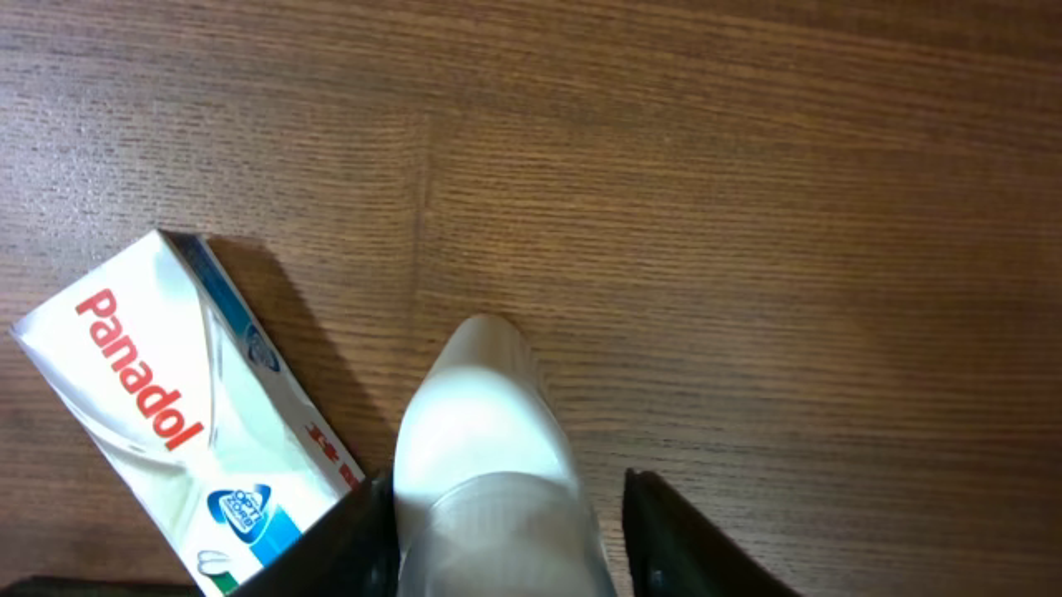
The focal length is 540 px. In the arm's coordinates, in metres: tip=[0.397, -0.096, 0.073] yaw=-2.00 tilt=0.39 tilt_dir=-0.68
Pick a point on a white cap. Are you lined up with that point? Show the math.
White cap: at (490, 448)
Where the gripper would land: (524, 494)
Offset right in the image ≈ -0.007 m
Offset up in the image ≈ 0.012 m
Image right, in the arm's axes = (cos(yaw), sin(yaw)) = (cos(-2.00), sin(-2.00)) = (-0.416, -0.909)
Image up, in the arm's axes = (-sin(yaw), cos(yaw)) = (0.909, -0.416)
Move = offset right × image right + offset up × image up = -0.007 × (-0.416, -0.909) + 0.012 × (0.909, -0.416) = (0.014, 0.001) m
Target = tip + move = (0.397, -0.096) + (0.014, 0.001) = (0.411, -0.095) m
Length of the move = √(0.014² + 0.001²) = 0.014 m
Lined up (within 0.02 m)? 0.014 < 0.02, so yes
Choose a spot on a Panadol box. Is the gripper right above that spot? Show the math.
Panadol box: at (168, 417)
Where the gripper would land: (524, 494)
Offset right in the image ≈ -0.091 m
Offset up in the image ≈ -0.001 m
Image right, in the arm's axes = (cos(yaw), sin(yaw)) = (cos(-2.00), sin(-2.00)) = (-0.416, -0.909)
Image up, in the arm's axes = (-sin(yaw), cos(yaw)) = (0.909, -0.416)
Move = offset right × image right + offset up × image up = -0.091 × (-0.416, -0.909) + (-0.001) × (0.909, -0.416) = (0.037, 0.083) m
Target = tip + move = (0.397, -0.096) + (0.037, 0.083) = (0.434, -0.013) m
Length of the move = √(0.037² + 0.083²) = 0.091 m
Lined up (within 0.02 m)? 0.091 ≥ 0.02, so no
